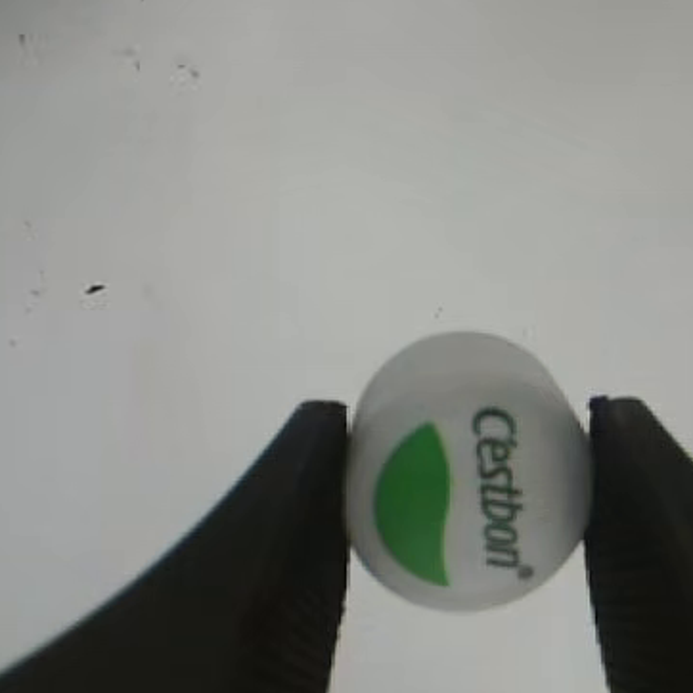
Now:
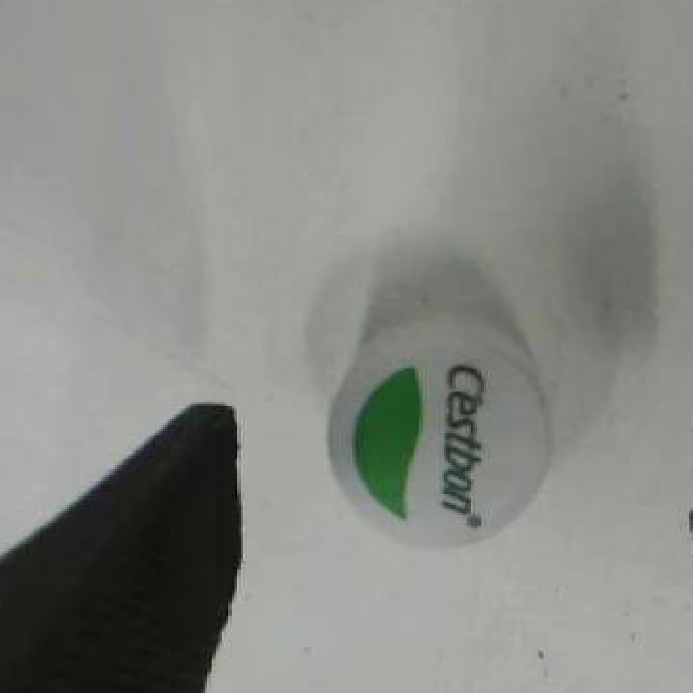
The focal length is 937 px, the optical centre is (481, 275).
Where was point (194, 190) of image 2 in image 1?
[527, 40]
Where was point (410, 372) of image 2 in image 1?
moved
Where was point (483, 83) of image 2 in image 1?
out of view
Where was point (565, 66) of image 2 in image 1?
out of view
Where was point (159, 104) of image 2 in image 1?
out of view
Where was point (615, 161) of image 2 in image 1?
out of view
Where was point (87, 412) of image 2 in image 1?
[420, 167]
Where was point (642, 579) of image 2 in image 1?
out of view
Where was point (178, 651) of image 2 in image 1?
on the gripper
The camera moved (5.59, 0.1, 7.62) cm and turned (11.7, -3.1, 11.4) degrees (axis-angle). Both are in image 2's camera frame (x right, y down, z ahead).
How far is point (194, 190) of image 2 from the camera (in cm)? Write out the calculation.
In image 1: (527, 40)
Lens distortion: small
With the camera's turn undone = (527, 40) rotated by (-11.7, 3.1, -11.4) degrees = (548, 225)
Shift in x = 548 - 194 = 354 px
Pixels from centre = 548 - 481 = 67 px
Depth = (focal length * move right - pixels from centre * move ahead) / shift = (937 * 5.59 - 67 * 7.62) / 354 = (5237.83 - 510.54) / 354 = 4727.29 / 354 = 13.4 cm
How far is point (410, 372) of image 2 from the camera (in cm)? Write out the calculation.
In image 1: it moved, so can't triangulate
Depth ~ 12.5 cm
